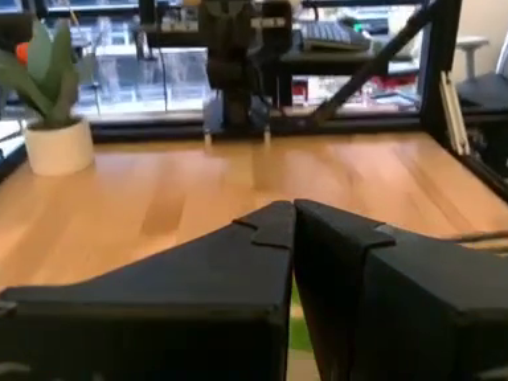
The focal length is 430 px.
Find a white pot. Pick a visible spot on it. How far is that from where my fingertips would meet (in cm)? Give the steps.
Where the fingertips would meet: at (293, 222), depth ≈ 11.0 cm
White pot: at (60, 148), depth ≈ 64.4 cm
Forward = object depth - fingertip depth = 64.4 - 11.0 = 53.4 cm
Right of the fingertips ≈ -30.2 cm
Down from the fingertips ≈ -1.7 cm
Distance = √(forward² + right² + down²) = √(53.4² + (-30.2)² + (-1.7)²) = 61.4 cm
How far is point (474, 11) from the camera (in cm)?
287.0
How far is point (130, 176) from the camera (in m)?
0.650
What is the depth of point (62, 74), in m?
0.613
